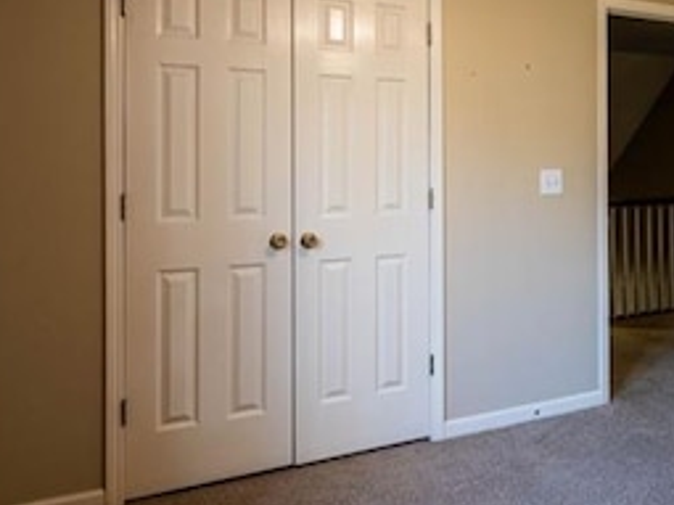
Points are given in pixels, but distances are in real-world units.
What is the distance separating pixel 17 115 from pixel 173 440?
1.26 metres

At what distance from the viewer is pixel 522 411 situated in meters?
3.13

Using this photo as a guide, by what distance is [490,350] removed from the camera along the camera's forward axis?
306 cm

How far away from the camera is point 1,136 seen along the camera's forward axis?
244cm

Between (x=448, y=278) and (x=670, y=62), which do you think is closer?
(x=448, y=278)

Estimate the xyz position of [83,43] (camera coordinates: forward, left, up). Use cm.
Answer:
(246, 85, 74)

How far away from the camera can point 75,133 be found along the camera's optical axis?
250 centimetres

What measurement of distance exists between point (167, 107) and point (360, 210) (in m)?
0.84

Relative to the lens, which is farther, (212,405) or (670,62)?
(670,62)

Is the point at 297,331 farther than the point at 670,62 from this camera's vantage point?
No

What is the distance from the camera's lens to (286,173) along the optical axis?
8.89 ft

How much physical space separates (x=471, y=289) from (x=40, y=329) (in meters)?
1.64

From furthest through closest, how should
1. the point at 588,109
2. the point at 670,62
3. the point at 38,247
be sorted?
the point at 670,62 > the point at 588,109 > the point at 38,247

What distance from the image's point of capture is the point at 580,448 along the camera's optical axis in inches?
111

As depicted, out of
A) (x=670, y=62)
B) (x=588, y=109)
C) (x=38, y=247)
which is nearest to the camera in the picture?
(x=38, y=247)

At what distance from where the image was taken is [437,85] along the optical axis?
2.82 m

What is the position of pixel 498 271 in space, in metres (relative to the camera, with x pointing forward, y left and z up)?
(3.04, -0.76, -0.08)

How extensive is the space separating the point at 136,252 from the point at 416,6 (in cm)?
147

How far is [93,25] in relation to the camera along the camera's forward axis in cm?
246

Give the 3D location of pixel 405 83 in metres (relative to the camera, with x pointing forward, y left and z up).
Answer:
(2.79, -0.31, 0.73)

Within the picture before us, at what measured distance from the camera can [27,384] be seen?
8.45 feet

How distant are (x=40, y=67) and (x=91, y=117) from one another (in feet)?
0.73

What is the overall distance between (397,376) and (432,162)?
3.05ft
